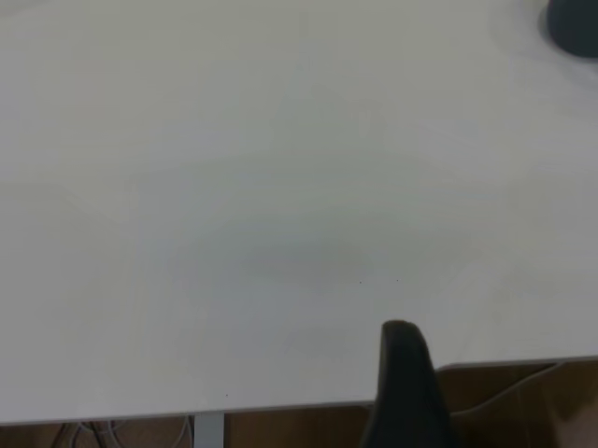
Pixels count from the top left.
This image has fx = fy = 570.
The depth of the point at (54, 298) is 48.7 cm.
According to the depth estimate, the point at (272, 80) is 58.2 cm from the camera.
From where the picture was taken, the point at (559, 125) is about 54.3 cm away.
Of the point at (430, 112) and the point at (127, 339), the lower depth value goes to the point at (127, 339).
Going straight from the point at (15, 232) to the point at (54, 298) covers 7.9 cm.
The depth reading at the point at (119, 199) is 52.8 cm.
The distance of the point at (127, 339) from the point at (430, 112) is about 34.6 cm.
